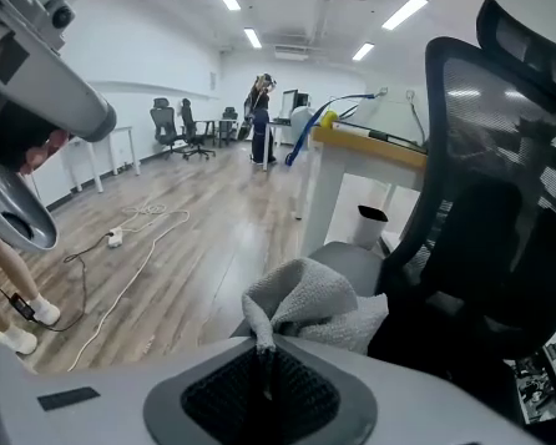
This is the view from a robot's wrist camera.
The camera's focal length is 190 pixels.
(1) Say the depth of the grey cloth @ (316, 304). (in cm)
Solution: I'd say 11.1 centimeters.
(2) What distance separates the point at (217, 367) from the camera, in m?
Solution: Looks like 0.063 meters.
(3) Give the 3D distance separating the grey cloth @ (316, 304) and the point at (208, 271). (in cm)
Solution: About 102.9 centimeters, straight-line.
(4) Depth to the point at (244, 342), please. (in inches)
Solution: That's 3.5 inches.
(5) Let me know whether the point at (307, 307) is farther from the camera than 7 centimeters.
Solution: Yes.
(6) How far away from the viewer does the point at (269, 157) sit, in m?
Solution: Estimated at 3.432 meters.
